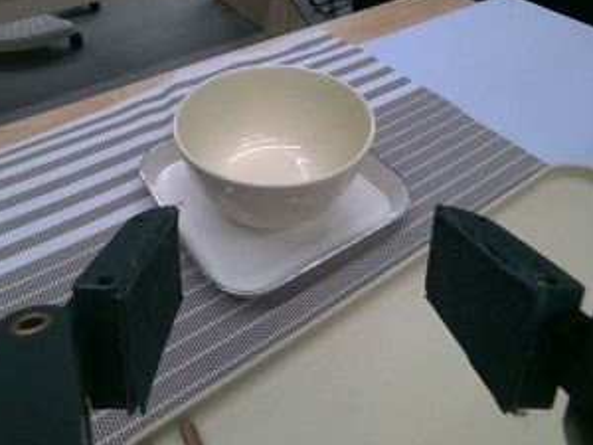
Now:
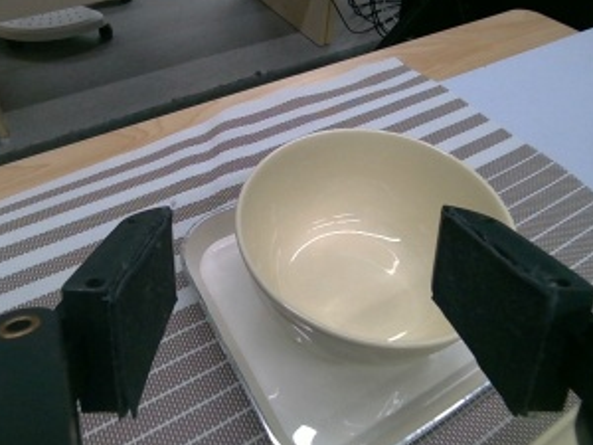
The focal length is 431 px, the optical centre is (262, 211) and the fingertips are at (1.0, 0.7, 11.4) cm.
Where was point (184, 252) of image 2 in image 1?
[144, 171]
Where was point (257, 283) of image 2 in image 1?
[198, 172]
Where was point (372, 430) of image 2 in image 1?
[284, 273]
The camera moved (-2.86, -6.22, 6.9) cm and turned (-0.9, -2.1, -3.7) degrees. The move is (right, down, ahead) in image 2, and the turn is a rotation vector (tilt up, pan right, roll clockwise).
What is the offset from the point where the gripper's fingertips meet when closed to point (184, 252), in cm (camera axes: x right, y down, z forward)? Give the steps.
Same point in image 1: (144, 171)
Lens distortion: small
Without the rotation = (144, 171) rotated by (0.9, 2.1, 3.7) degrees = (164, 158)
Disparity in y = 158 - 252 = -94 px
Pixels from centre = 158 - 211 = -53 px
Depth = (focal length * move down - pixels from centre * move ahead) / disparity = (431 * (-6.22) - (-53) * 6.9) / (-94) = (-2680.82 - (-365.7)) / (-94) = -2315.12 / (-94) = 24.6 cm
Right of the camera = (x - centre x) * depth / focal length = (184 - 262) * 24.6 / 431 = -4.5 cm
Down from the camera = (y - centre y) * depth / focal length = (252 - 211) * 24.6 / 431 = 2.3 cm
From the fingertips = (right, down, depth) - fingertips = (-4.5, 2.3, 24.6) - (1.0, 0.7, 11.4) = (-5.5, 1.6, 13.2) cm
Between the fingers? no
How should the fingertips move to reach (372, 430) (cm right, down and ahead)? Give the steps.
Same point in image 1: (284, 273)
Lens distortion: small
Without the rotation = (284, 273) rotated by (0.9, 2.1, 3.7) degrees = (296, 268)
Disparity in y = 268 - 430 = -162 px
Pixels from centre = 268 - 211 = 57 px
Depth = (focal length * move down - pixels from centre * move ahead) / disparity = (431 * (-6.22) - 57 * 6.9) / (-162) = (-2680.82 - 393.3) / (-162) = -3074.12 / (-162) = 19.0 cm
Right of the camera = (x - centre x) * depth / focal length = (372 - 262) * 19.0 / 431 = 4.8 cm
Down from the camera = (y - centre y) * depth / focal length = (430 - 211) * 19.0 / 431 = 9.7 cm
From the fingertips = (right, down, depth) - fingertips = (4.8, 9.7, 19.0) - (1.0, 0.7, 11.4) = (3.8, 9.0, 7.6) cm
Between the fingers? no
